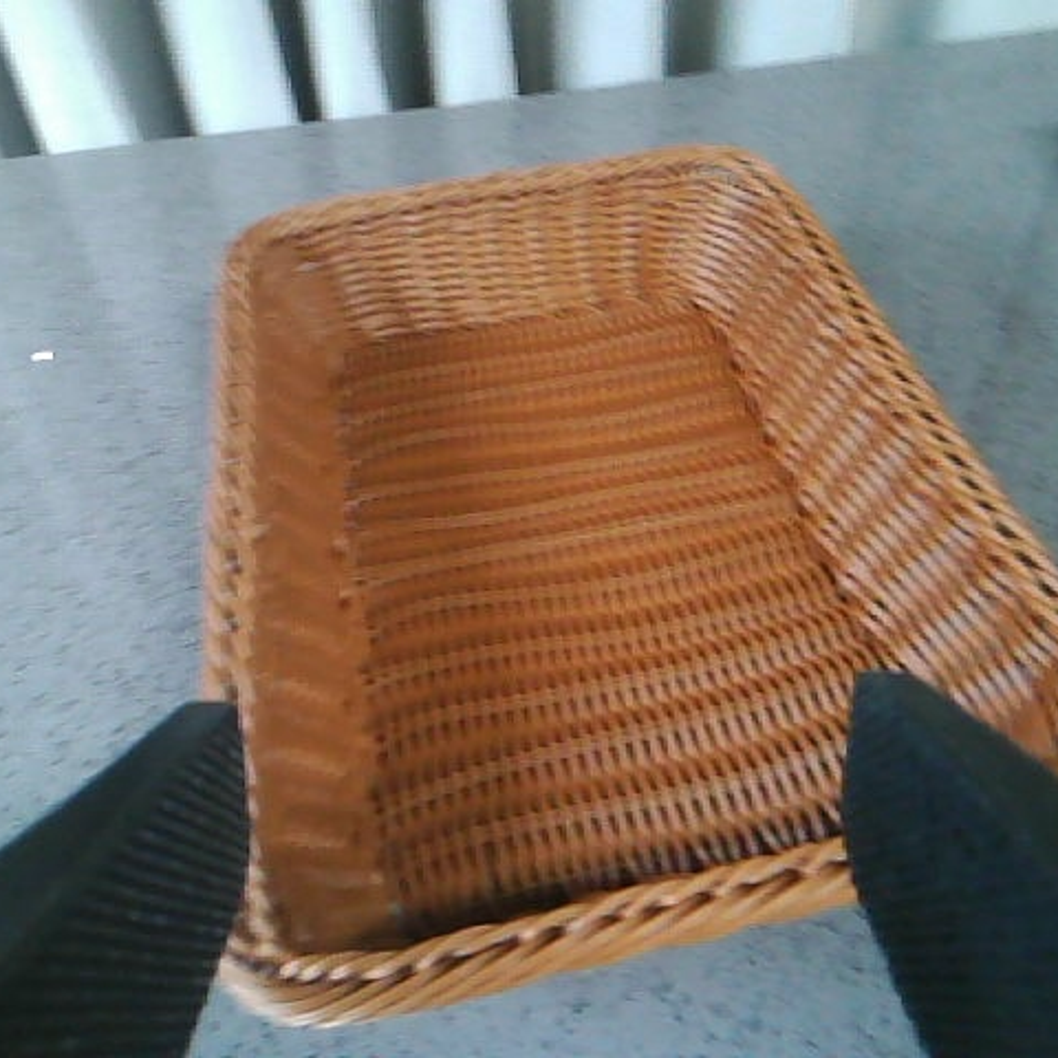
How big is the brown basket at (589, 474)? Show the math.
Physical size ≈ 24.3 cm
Edges: (206, 646), (977, 456)
Size in the image = √((977 - 206)² + (646 - 456)²) = 794 px
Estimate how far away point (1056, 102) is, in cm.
64.2
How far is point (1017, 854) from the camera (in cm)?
7.9
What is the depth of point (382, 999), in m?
0.236
